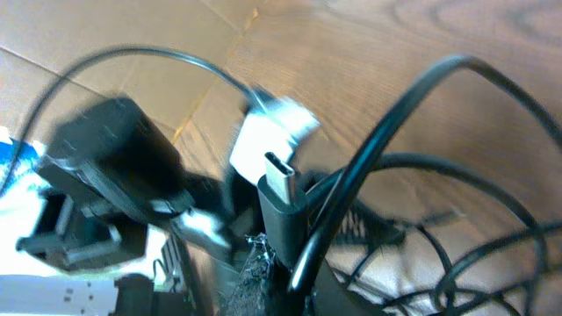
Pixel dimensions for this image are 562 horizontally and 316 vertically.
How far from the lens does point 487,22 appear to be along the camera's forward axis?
357 mm

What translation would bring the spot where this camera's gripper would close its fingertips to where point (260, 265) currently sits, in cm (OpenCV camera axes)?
(-0.5, -0.5, -1.7)

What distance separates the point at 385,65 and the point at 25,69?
0.858m

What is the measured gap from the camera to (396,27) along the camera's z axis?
46.2 centimetres

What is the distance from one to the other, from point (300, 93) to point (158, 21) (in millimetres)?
510

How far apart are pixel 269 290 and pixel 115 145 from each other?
140 mm

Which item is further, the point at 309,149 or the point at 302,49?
the point at 302,49

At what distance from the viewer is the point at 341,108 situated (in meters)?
0.480

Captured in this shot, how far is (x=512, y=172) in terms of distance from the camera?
0.282m

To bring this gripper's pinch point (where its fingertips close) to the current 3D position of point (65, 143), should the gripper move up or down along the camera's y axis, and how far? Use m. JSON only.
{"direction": "up", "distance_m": 0.043}

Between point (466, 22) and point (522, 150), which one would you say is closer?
point (522, 150)

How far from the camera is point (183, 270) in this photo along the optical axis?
0.586m

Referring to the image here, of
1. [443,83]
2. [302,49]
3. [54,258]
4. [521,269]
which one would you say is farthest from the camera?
[302,49]

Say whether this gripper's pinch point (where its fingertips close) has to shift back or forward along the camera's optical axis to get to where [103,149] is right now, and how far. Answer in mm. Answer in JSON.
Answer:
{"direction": "forward", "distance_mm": 67}

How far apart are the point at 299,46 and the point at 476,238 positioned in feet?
1.692

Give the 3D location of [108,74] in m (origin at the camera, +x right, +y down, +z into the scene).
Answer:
(-0.480, -0.233, 0.799)

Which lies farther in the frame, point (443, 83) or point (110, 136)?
point (443, 83)

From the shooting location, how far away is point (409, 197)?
34.3 cm

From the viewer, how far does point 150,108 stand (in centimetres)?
89.3

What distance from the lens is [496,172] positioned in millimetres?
290

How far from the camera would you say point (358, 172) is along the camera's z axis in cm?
7.8

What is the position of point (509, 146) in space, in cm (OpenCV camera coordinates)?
(23.9, -1.1, 29.1)

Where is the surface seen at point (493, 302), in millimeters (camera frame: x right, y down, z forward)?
(194, 132, 255)

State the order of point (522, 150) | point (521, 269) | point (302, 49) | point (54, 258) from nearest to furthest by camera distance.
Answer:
point (54, 258) < point (521, 269) < point (522, 150) < point (302, 49)

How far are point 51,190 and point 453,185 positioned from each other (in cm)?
39.2

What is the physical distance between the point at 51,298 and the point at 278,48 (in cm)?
64.1

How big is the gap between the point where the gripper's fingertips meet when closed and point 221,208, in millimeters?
111
